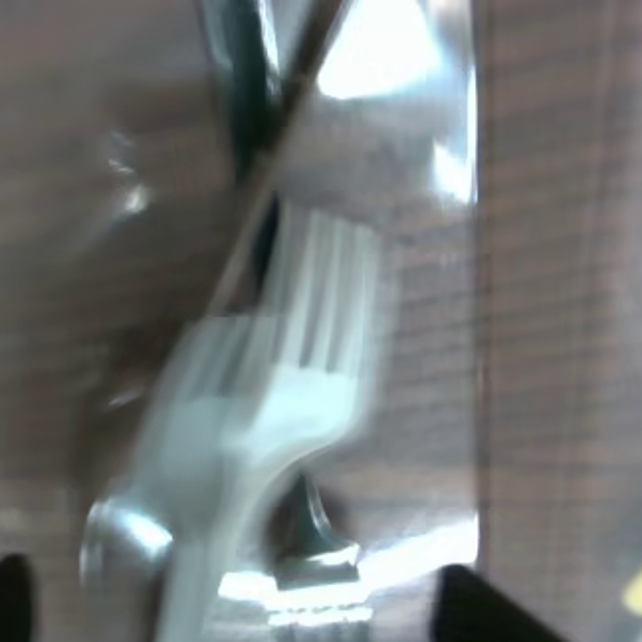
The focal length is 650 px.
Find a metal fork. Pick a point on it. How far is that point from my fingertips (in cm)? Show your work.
Where the fingertips would meet: pixel (231, 586), depth: about 9.5 cm
Metal fork: pixel (318, 607), depth: about 18.3 cm
Ahead = object depth - fingertip depth = 18.3 - 9.5 = 8.8 cm
Right of the fingertips: about 2.4 cm
Down from the fingertips: about 3.7 cm
Straight-line distance = sqrt(ahead^2 + right^2 + down^2) = sqrt(8.8^2 + 2.4^2 + 3.7^2) = 9.8 cm
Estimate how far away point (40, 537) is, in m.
0.176
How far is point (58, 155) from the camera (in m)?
0.143
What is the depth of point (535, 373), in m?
0.159
